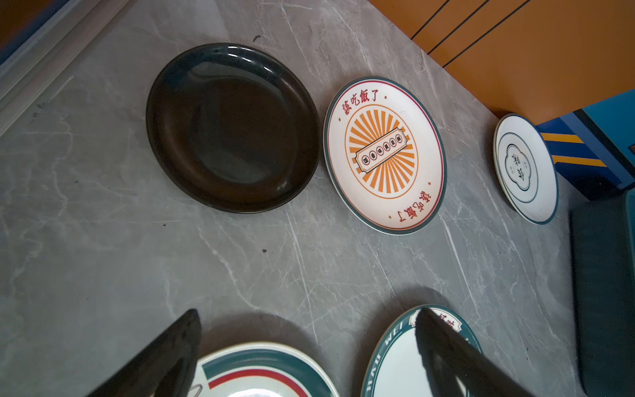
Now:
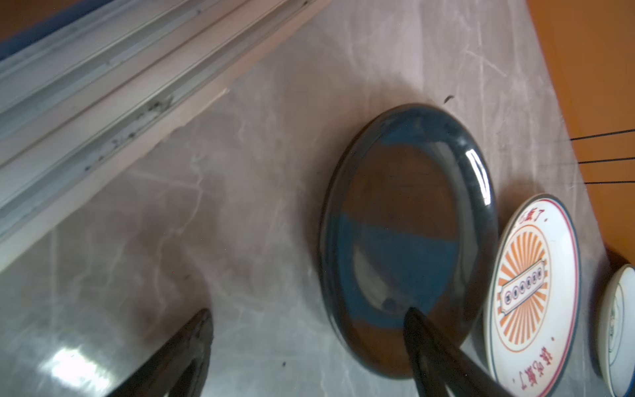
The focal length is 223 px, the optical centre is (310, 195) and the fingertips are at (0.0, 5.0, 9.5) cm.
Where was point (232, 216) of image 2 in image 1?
[97, 143]
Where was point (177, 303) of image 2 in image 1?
[74, 196]
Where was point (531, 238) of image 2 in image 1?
[378, 113]
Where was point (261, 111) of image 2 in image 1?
[99, 82]
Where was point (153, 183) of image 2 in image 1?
[38, 135]
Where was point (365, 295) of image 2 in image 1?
[216, 175]
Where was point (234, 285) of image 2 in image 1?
[111, 182]
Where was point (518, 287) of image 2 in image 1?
[375, 151]
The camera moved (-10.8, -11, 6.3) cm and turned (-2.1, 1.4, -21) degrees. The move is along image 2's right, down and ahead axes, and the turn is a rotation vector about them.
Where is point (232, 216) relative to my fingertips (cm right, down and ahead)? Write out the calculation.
Match in image 1: (97, 143)
Lens distortion: small
With the camera's turn undone = (97, 143) rotated by (2.1, -1.4, 21) degrees = (119, 56)
Parallax in y = 56 - 216 = -160 px
Pixels from centre = 56 - 195 = -139 px
Depth = (focal length × move down - pixels from centre × move ahead) / parallax = (223 × (-11) - (-139) × 6.3) / (-160) = (-2453 - (-875.7)) / (-160) = -1577.3 / (-160) = 9.9 cm
Right of the camera = (x - centre x) × depth / focal length = (232 - 310) × 9.9 / 223 = -3.5 cm
Down from the camera = (y - centre y) × depth / focal length = (216 - 195) × 9.9 / 223 = 0.9 cm
From the fingertips = (right, down, depth) - fingertips = (-3.5, 0.9, 9.9) - (0.0, 5.0, 9.5) = (-3.5, -4.1, 0.4) cm
Would the fingertips close on that exact spot? no
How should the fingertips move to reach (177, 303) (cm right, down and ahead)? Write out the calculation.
Match in image 1: (74, 196)
Lens distortion: small
With the camera's turn undone = (74, 196) rotated by (2.1, -1.4, 21) degrees = (78, 99)
Parallax in y = 99 - 303 = -204 px
Pixels from centre = 99 - 195 = -96 px
Depth = (focal length × move down - pixels from centre × move ahead) / parallax = (223 × (-11) - (-96) × 6.3) / (-204) = (-2453 - (-604.8)) / (-204) = -1848.2 / (-204) = 9.1 cm
Right of the camera ≈ -5.4 cm
Down from the camera ≈ 4.1 cm
From the fingertips = (right, down, depth) - fingertips = (-5.4, 4.1, 9.1) - (0.0, 5.0, 9.5) = (-5.4, -0.9, -0.4) cm
Would the fingertips close on that exact spot? no
